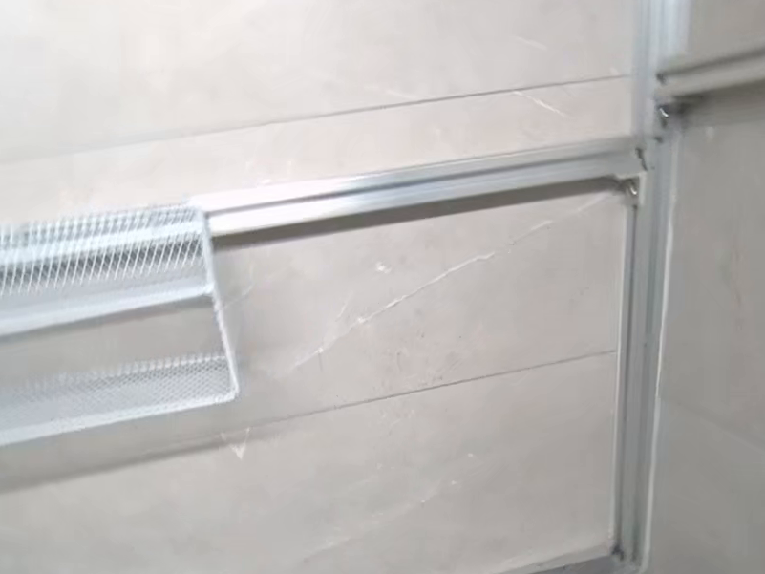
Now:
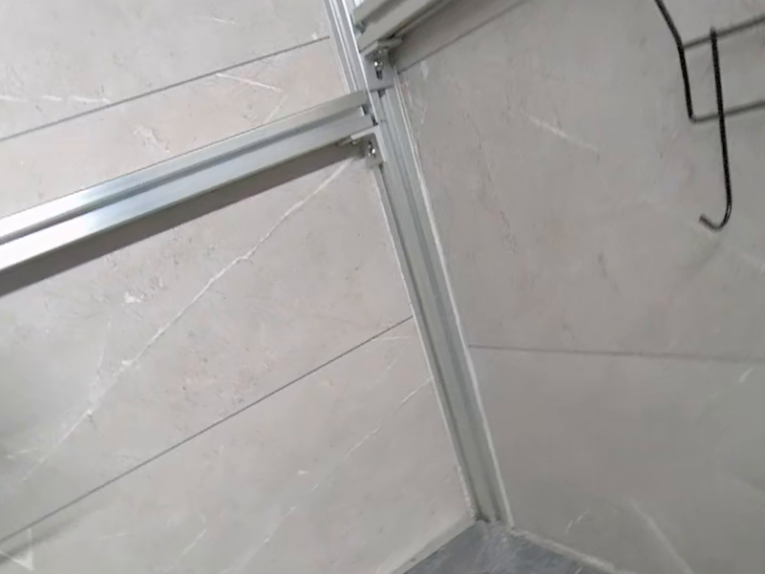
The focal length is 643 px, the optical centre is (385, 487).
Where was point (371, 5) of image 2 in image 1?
[678, 62]
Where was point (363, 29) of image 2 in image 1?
[663, 79]
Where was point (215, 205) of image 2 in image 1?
[475, 207]
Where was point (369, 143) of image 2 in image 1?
[631, 184]
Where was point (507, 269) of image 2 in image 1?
[723, 342]
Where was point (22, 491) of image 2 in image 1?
[254, 397]
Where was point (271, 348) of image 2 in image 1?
[481, 341]
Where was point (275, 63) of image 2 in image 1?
[570, 92]
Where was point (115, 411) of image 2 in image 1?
[340, 356]
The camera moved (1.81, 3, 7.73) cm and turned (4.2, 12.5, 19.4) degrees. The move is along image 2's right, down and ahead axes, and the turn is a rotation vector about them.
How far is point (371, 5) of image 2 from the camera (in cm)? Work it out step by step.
Match in image 1: (678, 62)
Lens distortion: small, but non-square pixels can throw off triangulation
Depth ~ 54.0 cm
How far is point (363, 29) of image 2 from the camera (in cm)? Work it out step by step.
Match in image 1: (663, 79)
Lens distortion: small, but non-square pixels can throw off triangulation
Depth ~ 56.8 cm
